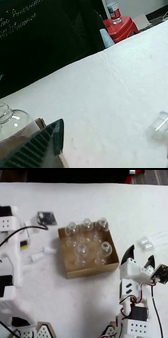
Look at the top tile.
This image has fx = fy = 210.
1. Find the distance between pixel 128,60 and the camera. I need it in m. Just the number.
0.426
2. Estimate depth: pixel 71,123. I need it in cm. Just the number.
34.7
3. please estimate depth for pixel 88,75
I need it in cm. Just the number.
44.1
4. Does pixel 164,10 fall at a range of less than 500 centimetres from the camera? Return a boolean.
true
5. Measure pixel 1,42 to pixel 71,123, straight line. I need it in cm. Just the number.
36.4
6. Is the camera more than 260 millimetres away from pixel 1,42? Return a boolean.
true
